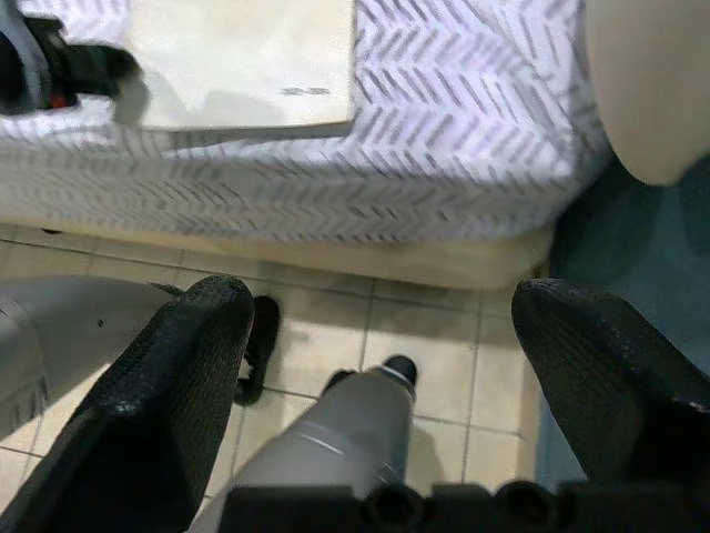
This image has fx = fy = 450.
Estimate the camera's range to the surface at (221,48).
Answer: 39.5 centimetres.
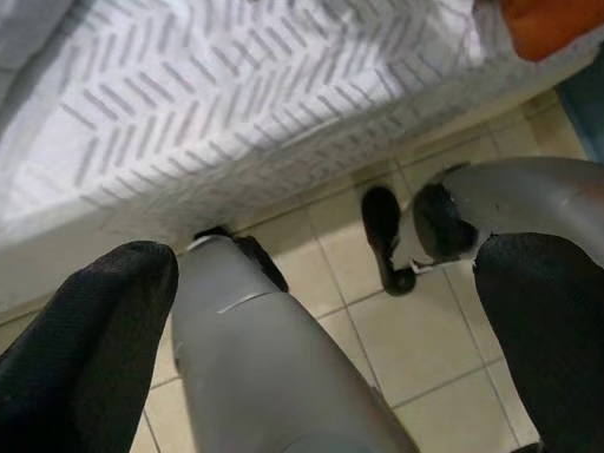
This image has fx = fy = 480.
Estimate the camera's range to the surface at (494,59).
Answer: 43.7 centimetres.
